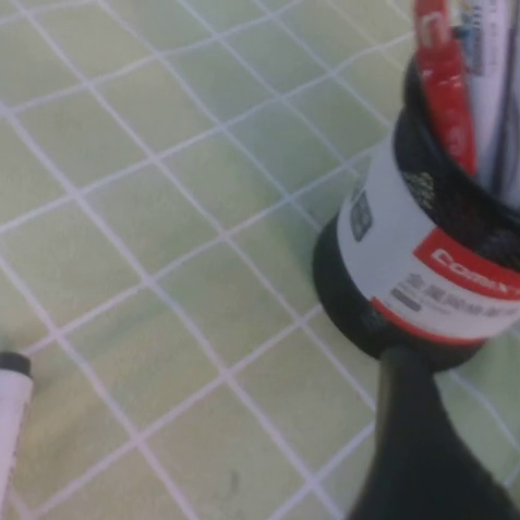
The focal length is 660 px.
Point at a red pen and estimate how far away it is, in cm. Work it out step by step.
Pixel: (444, 88)
Edge pixels: (424, 90), (466, 84)
Size in the image = √((466 - 424)² + (90 - 84)²) = 42 px
Physical size ≈ 1.2 cm
Depth = focal length × physical size / size in the image = 660 × 1.2 / 42 = 18.9 cm
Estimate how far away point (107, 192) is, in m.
0.269
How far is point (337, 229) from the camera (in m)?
0.270
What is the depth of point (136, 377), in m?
0.235
